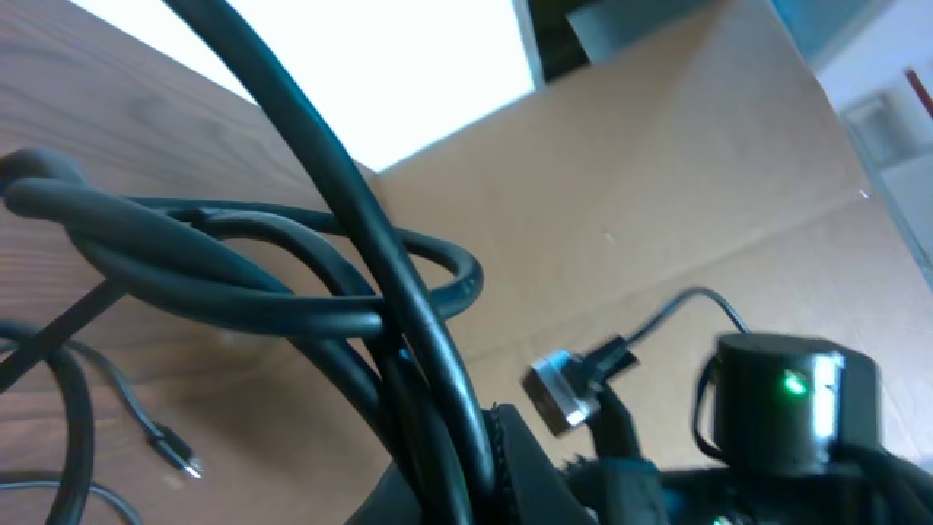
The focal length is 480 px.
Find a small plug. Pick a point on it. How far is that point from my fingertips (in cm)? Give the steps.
Where the fingertips would meet: at (465, 430), depth ≈ 9.5 cm
Small plug: at (172, 449), depth ≈ 31.8 cm
Forward = object depth - fingertip depth = 31.8 - 9.5 = 22.3 cm
Right of the fingertips ≈ -20.1 cm
Down from the fingertips ≈ 9.3 cm
Distance = sqrt(forward^2 + right^2 + down^2) = sqrt(22.3^2 + (-20.1)^2 + 9.3^2) = 31.4 cm
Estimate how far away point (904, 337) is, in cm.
73.7
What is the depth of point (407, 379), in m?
0.074
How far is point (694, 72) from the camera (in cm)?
82.8
